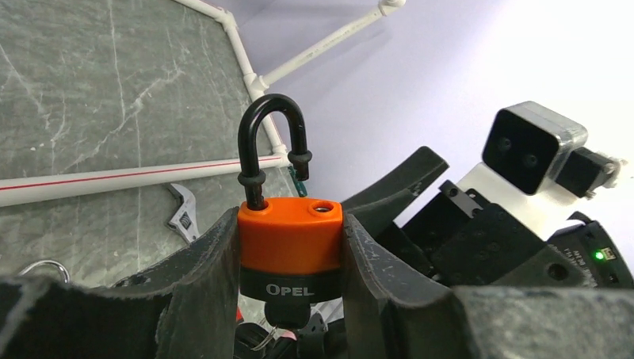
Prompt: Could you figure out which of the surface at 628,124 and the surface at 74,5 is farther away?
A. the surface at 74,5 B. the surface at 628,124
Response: B

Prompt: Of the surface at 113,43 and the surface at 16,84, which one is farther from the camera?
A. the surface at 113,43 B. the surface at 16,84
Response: A

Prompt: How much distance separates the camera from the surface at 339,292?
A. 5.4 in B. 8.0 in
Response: A

